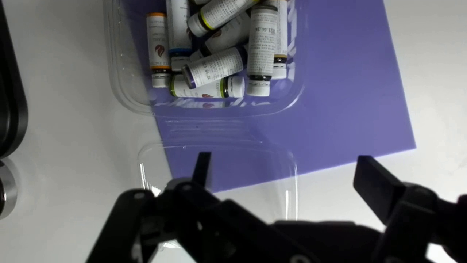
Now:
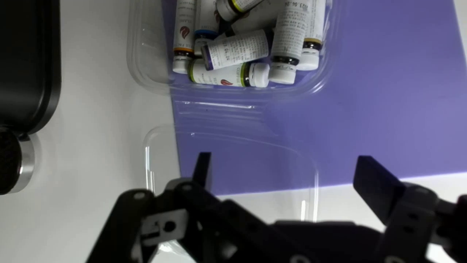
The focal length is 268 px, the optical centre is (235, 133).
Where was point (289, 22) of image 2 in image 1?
[261, 45]
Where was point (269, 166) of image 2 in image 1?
[253, 164]
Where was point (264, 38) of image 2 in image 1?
[238, 56]
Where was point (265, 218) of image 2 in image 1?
[255, 208]
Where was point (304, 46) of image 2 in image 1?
[274, 62]
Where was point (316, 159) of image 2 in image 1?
[293, 155]
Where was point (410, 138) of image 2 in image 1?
[365, 131]
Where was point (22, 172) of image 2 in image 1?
[6, 198]
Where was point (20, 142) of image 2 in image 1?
out of view
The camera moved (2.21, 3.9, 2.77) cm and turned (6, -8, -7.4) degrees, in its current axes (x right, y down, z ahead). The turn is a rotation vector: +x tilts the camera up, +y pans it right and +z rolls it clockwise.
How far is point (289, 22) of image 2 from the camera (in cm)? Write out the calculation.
Same point in image 1: (261, 45)
Lens distortion: small
With the camera's turn undone = (261, 45) rotated by (-6, 8, 7.4) degrees = (308, 80)
Parallax in y = 80 − 22 = 58 px
Pixels from centre = 80 − 133 = -53 px
Depth = (focal length × move down − pixels from centre × move ahead) / parallax = (268 × 3.9 − (-53) × 2.77) / 58 = (1045.2 − (-146.81)) / 58 = 1192.01 / 58 = 20.6 cm
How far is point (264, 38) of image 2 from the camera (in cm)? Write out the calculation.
Same point in image 1: (238, 56)
Lens distortion: small
With the camera's turn undone = (238, 56) rotated by (-6, 8, 7.4) degrees = (283, 88)
Parallax in y = 88 − 38 = 50 px
Pixels from centre = 88 − 133 = -45 px
Depth = (focal length × move down − pixels from centre × move ahead) / parallax = (268 × 3.9 − (-45) × 2.77) / 50 = (1045.2 − (-124.65)) / 50 = 1169.85 / 50 = 23.4 cm
